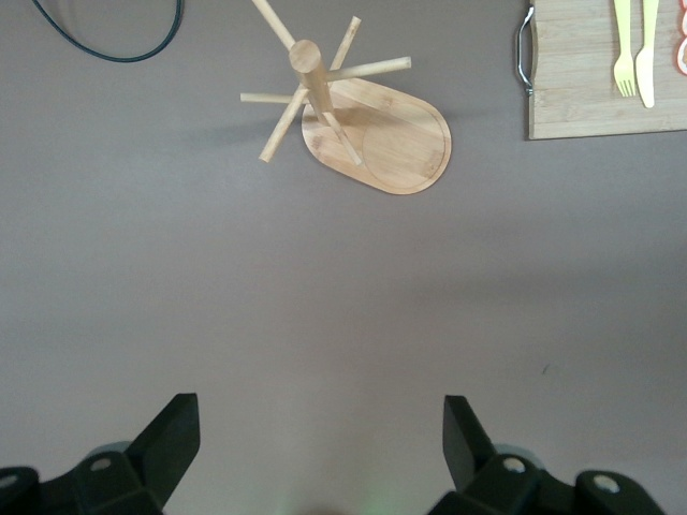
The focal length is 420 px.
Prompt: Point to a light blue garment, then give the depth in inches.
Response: light blue garment not found

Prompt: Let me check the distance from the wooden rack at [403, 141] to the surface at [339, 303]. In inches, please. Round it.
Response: 10

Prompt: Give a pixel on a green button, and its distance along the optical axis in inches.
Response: green button not visible

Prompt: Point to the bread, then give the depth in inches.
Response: no bread in view

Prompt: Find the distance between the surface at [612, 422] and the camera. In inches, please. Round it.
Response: 27

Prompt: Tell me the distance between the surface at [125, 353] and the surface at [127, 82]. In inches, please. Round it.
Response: 16

